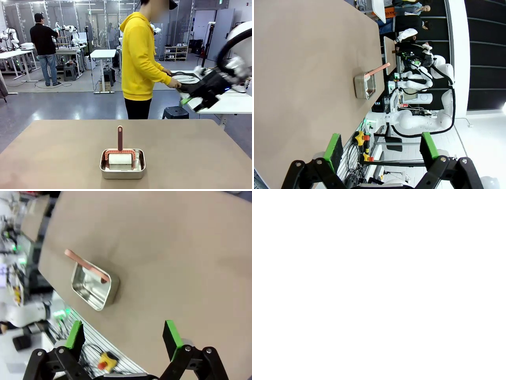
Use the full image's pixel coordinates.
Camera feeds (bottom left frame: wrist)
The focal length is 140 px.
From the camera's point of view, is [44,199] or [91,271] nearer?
[91,271]

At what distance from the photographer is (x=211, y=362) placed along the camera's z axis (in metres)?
0.08

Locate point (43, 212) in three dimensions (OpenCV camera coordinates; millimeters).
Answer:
(-907, -817, 1220)

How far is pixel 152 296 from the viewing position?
39.9cm

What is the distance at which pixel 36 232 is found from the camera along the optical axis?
1.35m

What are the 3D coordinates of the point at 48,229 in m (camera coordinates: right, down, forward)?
(-0.486, -0.363, 0.751)

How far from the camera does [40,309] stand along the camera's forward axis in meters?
0.76

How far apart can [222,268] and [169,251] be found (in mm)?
147

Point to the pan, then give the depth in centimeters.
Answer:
[95, 286], 52.4 centimeters

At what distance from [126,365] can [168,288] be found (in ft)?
1.62

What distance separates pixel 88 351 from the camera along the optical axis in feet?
2.62

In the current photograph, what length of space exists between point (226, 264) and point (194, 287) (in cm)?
10.0

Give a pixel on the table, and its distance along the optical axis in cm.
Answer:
[177,250], 35.4 cm

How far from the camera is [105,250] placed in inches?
19.27

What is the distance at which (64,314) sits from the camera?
87.7cm

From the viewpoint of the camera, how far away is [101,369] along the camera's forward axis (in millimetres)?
606

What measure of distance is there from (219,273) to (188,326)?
15.9 cm

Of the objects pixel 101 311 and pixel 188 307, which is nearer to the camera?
pixel 188 307

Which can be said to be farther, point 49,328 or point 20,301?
point 20,301
